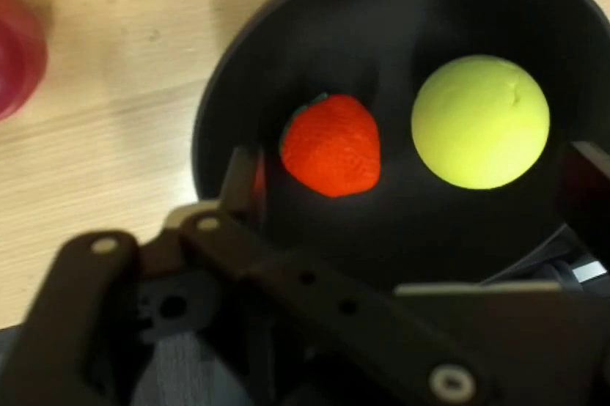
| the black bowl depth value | 23.5 cm. |
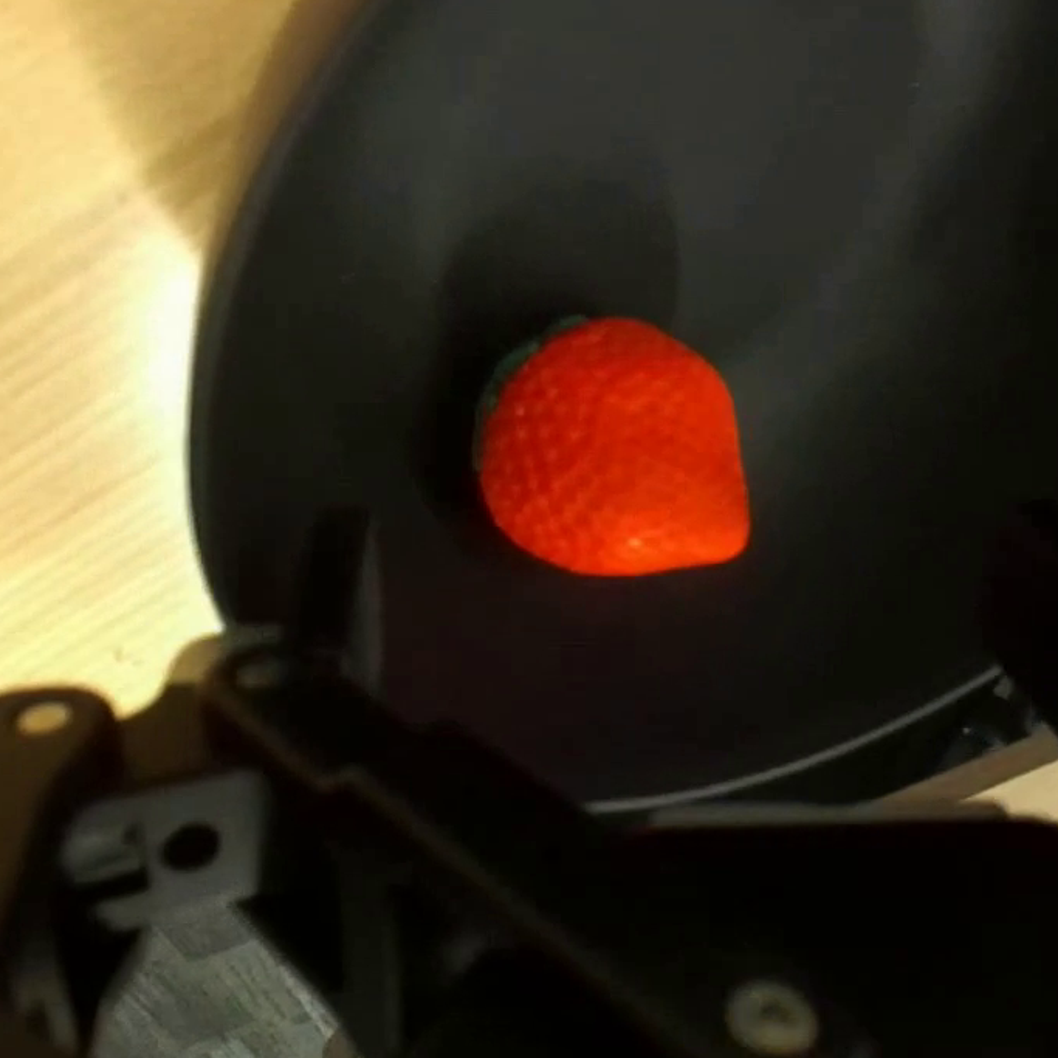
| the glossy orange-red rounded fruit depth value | 17.3 cm. |
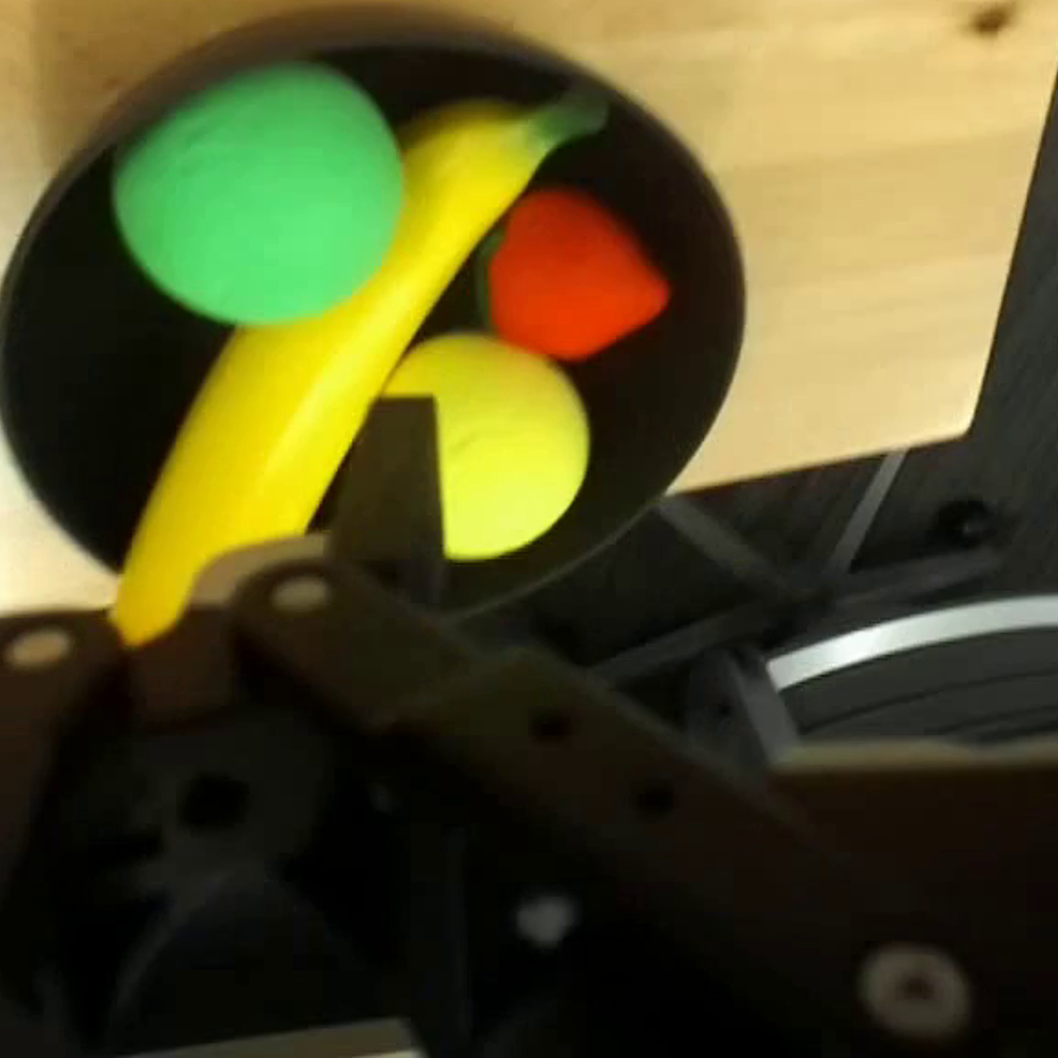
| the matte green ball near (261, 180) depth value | 26.7 cm. |
